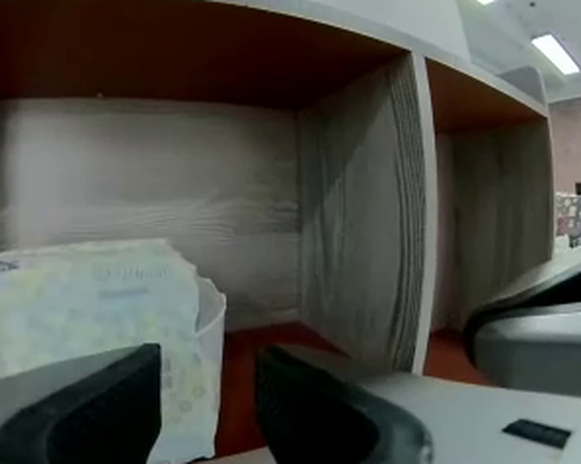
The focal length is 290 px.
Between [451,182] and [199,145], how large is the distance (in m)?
0.329

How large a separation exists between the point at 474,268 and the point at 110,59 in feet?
1.462

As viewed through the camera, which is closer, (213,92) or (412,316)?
(412,316)

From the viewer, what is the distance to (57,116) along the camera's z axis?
0.164 meters

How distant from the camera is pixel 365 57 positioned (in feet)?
0.523

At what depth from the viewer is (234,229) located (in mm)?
246

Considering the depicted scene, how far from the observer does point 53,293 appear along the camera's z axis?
0.082 meters

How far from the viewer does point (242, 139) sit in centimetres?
24.2

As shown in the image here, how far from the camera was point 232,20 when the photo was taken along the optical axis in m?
0.111

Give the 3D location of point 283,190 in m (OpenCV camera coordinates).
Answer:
(-0.005, -0.038, 0.266)

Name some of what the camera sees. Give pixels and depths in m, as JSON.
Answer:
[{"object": "shelf", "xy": [127, 36], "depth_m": 0.108}]

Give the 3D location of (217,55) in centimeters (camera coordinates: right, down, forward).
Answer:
(-3.7, -9.9, 14.4)

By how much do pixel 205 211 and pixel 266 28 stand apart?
14.9 cm

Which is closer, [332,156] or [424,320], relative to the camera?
[424,320]

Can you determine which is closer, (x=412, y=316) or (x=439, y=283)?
(x=412, y=316)

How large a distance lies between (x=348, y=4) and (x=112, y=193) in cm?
31.9

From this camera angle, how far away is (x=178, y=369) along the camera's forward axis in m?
0.102

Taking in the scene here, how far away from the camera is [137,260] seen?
108 millimetres
